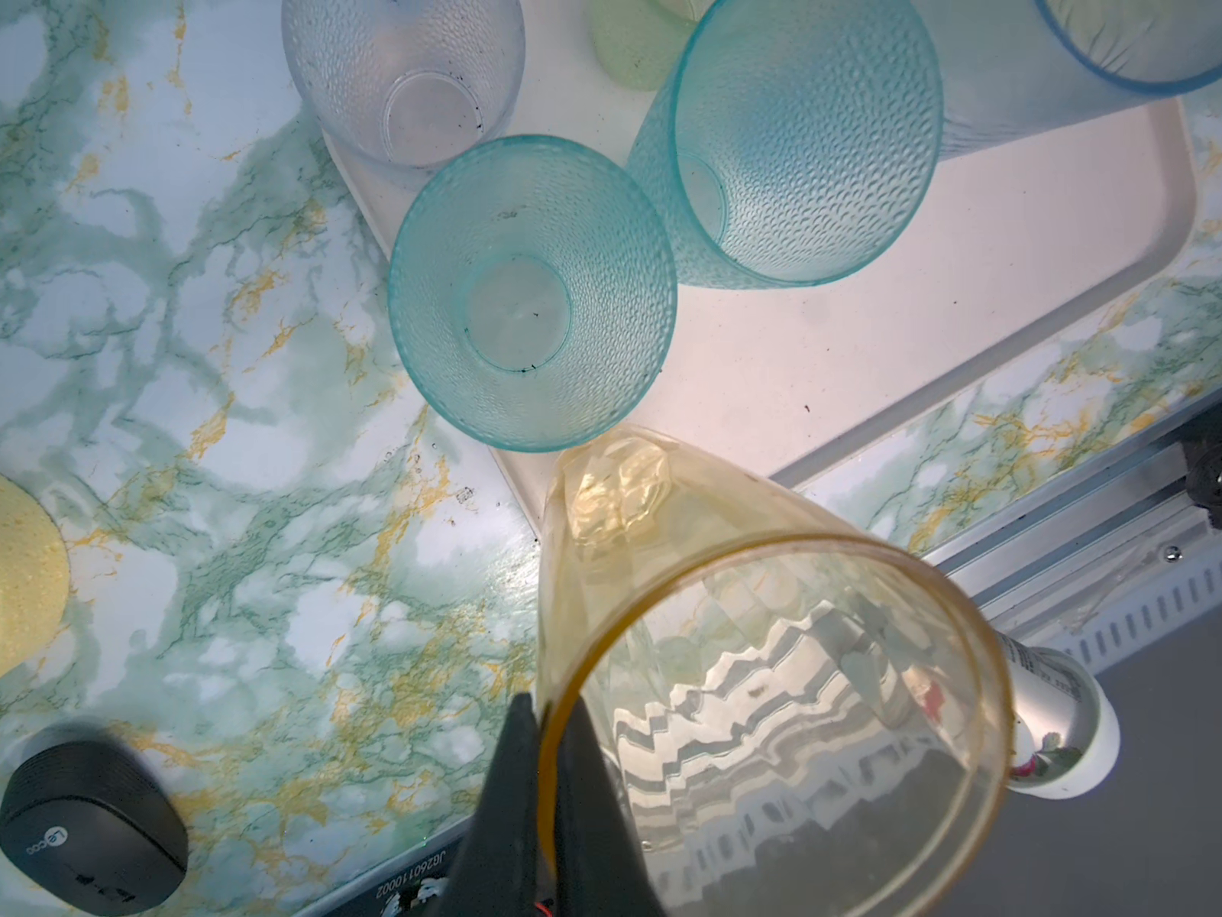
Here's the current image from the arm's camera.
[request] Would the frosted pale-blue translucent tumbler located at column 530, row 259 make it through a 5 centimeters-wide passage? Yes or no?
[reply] no
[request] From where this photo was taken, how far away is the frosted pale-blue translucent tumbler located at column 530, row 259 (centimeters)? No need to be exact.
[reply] 14 centimeters
